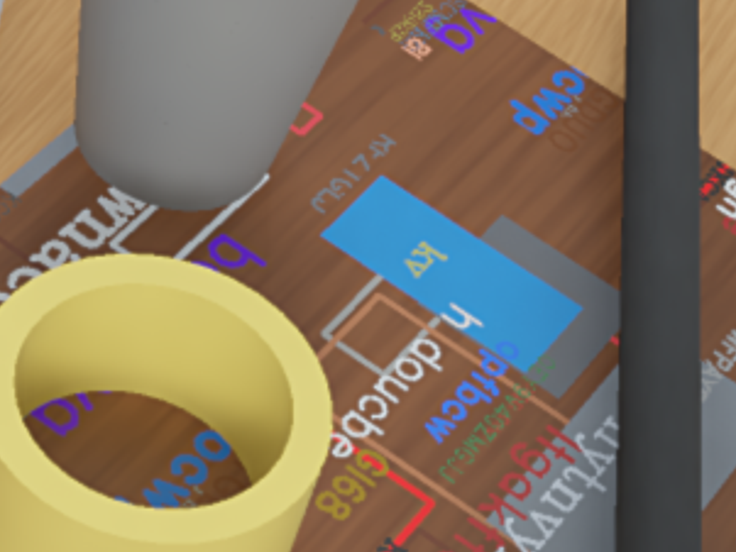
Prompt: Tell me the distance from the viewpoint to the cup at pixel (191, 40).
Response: 80.7 cm

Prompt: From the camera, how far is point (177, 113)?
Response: 83.5 cm

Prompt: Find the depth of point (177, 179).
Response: 86.2 cm

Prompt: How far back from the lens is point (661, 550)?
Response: 80.1 cm

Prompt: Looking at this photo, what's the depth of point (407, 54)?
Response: 94.5 cm

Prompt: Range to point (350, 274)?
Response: 87.5 cm

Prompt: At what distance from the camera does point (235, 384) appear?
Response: 80.6 cm

